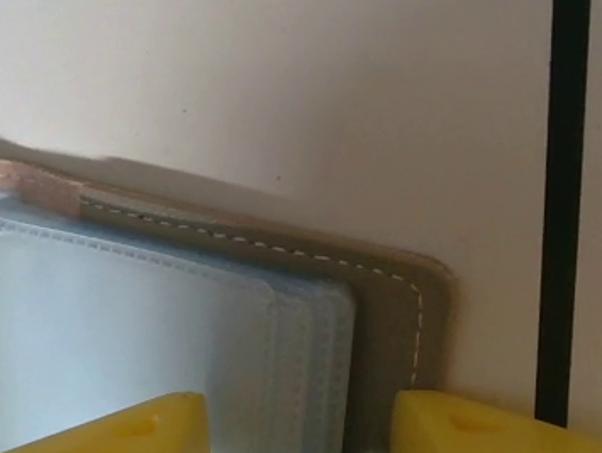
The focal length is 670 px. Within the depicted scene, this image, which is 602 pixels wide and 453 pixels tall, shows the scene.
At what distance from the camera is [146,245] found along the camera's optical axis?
0.328 ft

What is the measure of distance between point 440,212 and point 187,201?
0.038m

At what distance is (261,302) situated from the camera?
3.57 inches

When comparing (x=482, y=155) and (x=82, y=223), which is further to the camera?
(x=82, y=223)

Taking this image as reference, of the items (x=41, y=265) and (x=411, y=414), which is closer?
(x=411, y=414)

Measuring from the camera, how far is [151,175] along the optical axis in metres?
0.103

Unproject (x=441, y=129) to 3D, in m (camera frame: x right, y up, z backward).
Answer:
(0.017, 0.012, -0.082)

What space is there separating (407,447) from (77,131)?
0.225 feet

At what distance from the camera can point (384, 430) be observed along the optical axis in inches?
3.76

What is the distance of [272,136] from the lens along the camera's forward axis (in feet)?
0.302

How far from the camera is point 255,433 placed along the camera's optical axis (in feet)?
0.317

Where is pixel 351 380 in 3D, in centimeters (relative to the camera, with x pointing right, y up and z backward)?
(0.7, -2.1, -9.6)

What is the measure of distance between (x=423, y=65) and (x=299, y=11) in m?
0.018

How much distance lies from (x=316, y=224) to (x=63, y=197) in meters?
0.044

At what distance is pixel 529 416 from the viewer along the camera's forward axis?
0.089 m

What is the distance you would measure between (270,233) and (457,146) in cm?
2.9

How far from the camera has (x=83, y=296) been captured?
0.346ft

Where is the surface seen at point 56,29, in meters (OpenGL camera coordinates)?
(-0.038, 0.031, -0.102)

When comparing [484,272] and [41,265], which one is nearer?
[484,272]

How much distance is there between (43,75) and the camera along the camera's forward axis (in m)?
0.106

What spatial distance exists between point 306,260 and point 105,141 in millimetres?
38
